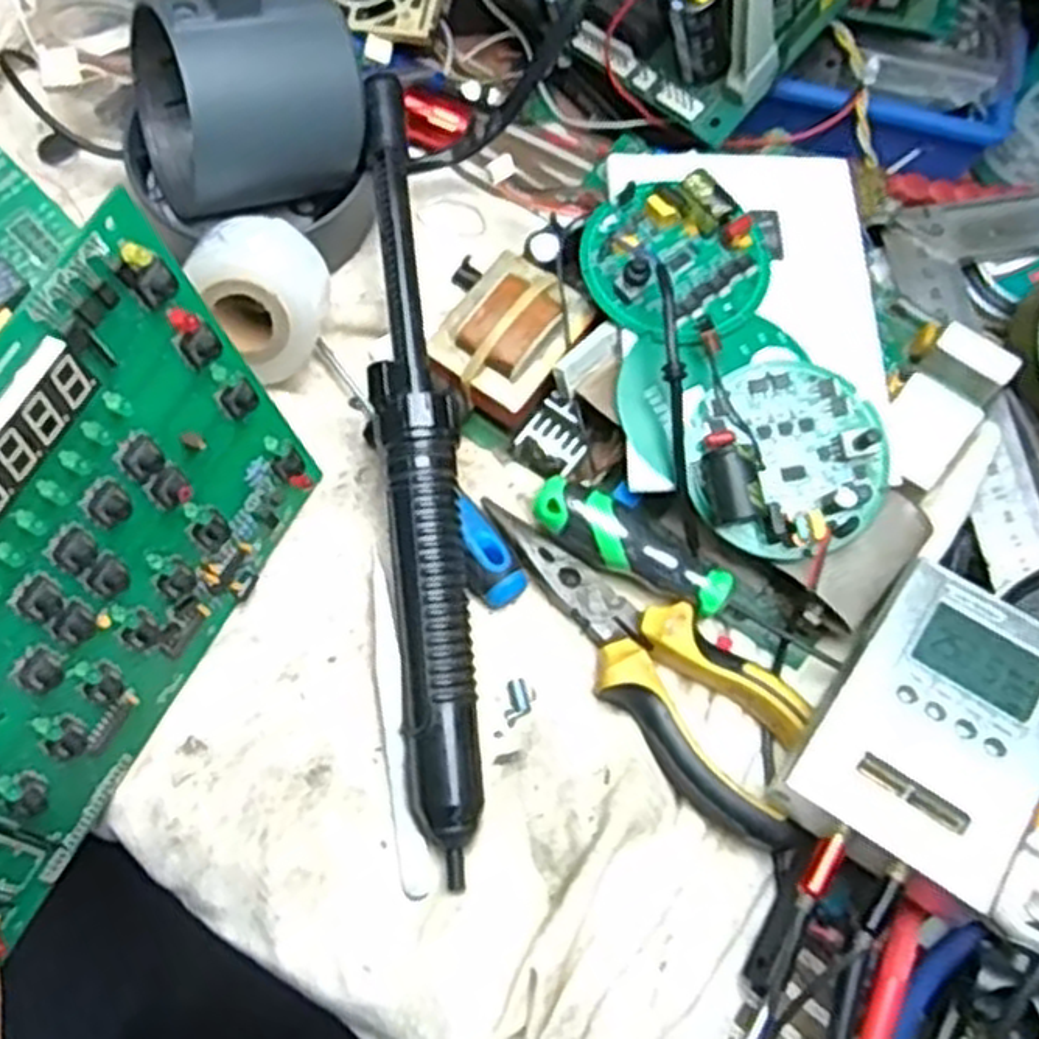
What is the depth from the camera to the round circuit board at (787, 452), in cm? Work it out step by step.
Edge pixels: (688, 458), (890, 458)
True size across the line of sight ~ 7.3 cm
Apparent size = 890 - 688 = 202 px
Focal length ~ 1030 px
Depth = focal length * true size / apparent size = 1030 * 7.3 / 202 = 37.2 cm
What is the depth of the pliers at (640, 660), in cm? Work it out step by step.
Edge pixels: (487, 504), (810, 845)
True size across the line of sight ~ 17.4 cm
Apparent size = sqrt((810 - 487)**2 + (845 - 504)**2) = 470 px
Depth = focal length * true size / apparent size = 1030 * 17.4 / 470 = 38.1 cm
